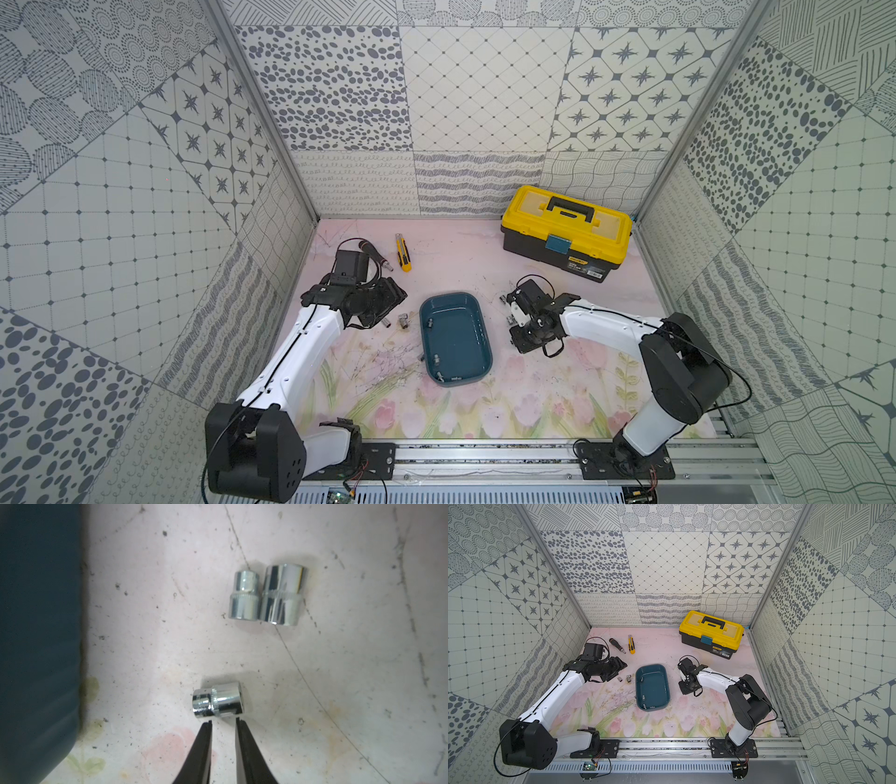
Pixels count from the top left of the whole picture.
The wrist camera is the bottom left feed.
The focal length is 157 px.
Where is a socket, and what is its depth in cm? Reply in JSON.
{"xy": [217, 702], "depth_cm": 9.5}
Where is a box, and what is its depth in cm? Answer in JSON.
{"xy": [36, 625], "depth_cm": 7.3}
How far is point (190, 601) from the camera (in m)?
0.095
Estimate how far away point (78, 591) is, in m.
0.093
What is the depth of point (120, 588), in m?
0.098
